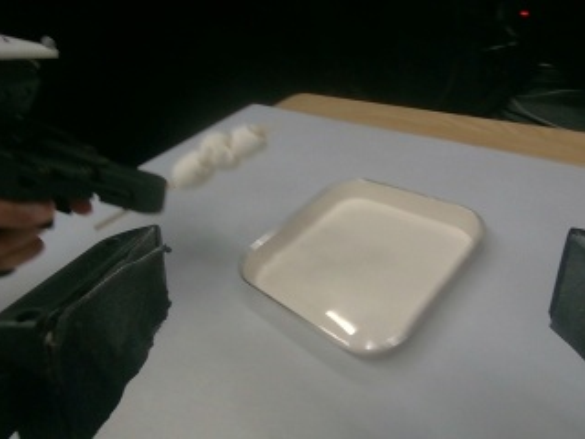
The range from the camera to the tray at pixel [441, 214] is 315 millimetres.
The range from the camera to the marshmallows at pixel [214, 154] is 245 millimetres.
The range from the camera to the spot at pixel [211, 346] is 287 millimetres.
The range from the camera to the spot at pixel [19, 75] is 249 millimetres.
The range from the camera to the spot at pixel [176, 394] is 263 millimetres.
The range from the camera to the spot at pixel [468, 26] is 1494 millimetres.
